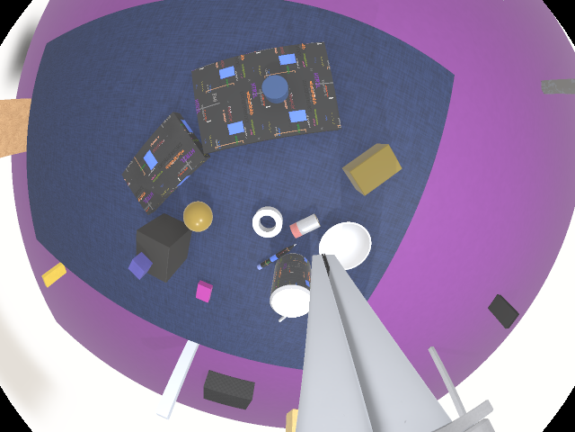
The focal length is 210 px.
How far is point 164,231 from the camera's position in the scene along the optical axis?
1.114 feet

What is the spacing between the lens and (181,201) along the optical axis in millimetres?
384

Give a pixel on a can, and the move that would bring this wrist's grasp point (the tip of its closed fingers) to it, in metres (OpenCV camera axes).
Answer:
(291, 285), offset (-0.019, 0.074, 0.163)

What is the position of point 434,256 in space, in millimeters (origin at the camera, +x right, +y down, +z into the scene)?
(1033, 281, 1189)

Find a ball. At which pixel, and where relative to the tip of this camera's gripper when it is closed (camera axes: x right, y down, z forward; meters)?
(198,216), offset (-0.180, -0.034, 0.190)

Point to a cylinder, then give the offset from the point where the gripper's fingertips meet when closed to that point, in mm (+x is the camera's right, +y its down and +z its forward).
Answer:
(275, 88), offset (-43, -218, 114)

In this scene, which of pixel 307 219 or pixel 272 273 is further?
pixel 272 273

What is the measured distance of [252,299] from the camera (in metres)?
0.456

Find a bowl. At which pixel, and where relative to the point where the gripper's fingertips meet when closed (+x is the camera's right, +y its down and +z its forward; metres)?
(347, 244), offset (0.092, 0.021, 0.249)

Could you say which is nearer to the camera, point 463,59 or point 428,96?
point 428,96

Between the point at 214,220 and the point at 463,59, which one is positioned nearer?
the point at 214,220

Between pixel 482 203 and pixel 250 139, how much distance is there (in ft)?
5.463

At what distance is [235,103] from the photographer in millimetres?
301

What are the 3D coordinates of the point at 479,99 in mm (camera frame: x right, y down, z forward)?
(1298, -787, 811)

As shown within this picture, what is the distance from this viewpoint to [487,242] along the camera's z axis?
1145 millimetres

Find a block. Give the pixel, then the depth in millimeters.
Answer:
(372, 168), 298 millimeters

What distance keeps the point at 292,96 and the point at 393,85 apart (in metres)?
0.195

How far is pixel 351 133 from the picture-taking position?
33.2cm

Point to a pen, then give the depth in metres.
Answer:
[275,256], 0.404 metres

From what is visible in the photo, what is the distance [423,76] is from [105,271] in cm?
98.2

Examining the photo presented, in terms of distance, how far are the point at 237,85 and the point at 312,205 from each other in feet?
0.824

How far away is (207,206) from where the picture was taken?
0.357m

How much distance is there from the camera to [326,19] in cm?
25.8
